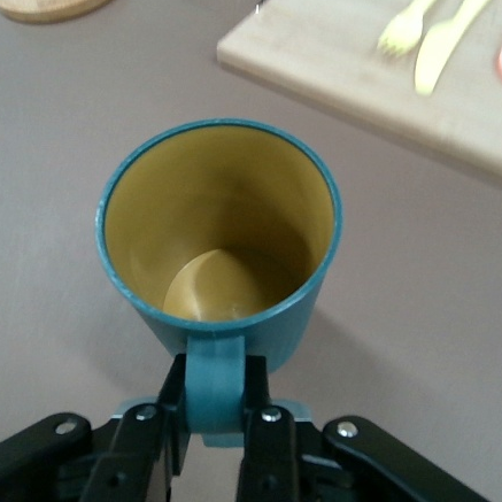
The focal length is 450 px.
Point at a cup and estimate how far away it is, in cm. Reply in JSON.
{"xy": [218, 219], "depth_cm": 21.1}
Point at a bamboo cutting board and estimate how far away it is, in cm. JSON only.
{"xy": [308, 43], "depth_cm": 34.9}
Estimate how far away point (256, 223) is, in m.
0.210
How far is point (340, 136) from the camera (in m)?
0.316
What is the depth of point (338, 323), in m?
0.243
